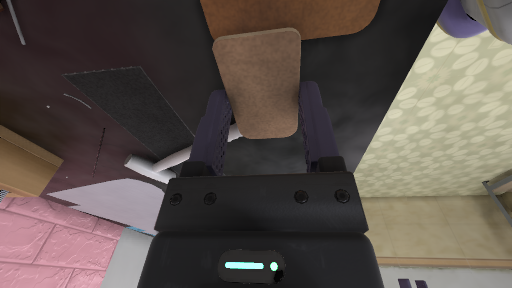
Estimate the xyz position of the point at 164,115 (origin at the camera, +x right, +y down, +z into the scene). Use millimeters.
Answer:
(-91, -28, 196)

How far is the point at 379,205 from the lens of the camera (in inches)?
88.50

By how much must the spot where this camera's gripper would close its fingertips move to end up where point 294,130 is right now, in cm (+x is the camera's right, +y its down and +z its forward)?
(2.4, 2.1, 2.1)

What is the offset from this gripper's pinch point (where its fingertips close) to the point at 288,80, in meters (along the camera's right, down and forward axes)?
(0.014, -0.005, -0.015)

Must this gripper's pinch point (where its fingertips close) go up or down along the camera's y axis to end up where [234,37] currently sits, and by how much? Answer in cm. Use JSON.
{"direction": "up", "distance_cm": 2.0}

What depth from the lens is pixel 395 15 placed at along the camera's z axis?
119 millimetres

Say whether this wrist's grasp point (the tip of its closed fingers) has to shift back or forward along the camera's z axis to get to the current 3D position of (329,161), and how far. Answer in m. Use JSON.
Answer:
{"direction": "back", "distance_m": 0.045}

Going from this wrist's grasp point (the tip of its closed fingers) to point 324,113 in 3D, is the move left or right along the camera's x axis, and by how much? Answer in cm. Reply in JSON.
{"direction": "right", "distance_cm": 2.9}

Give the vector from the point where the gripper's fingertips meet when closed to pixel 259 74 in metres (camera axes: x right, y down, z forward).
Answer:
(-0.003, -0.008, -0.017)

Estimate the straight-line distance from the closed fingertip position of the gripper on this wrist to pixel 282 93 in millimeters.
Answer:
13

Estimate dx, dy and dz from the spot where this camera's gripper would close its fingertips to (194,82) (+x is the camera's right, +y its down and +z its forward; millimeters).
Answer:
(-56, -20, 37)

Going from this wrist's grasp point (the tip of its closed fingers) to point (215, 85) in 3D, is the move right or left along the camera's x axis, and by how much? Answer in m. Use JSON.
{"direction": "left", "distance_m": 0.039}

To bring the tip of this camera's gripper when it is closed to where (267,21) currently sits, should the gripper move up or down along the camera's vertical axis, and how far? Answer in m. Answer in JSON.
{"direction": "up", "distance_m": 0.043}

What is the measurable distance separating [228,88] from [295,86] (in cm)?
4.0

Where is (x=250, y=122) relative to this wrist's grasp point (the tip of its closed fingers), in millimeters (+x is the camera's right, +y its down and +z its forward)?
(-9, 15, 15)

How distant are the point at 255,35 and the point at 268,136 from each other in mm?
77

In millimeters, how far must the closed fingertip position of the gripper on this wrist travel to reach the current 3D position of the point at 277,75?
20

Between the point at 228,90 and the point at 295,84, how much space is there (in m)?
0.040

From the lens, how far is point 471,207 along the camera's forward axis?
2.105 m

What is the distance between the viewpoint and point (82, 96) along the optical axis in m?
0.181
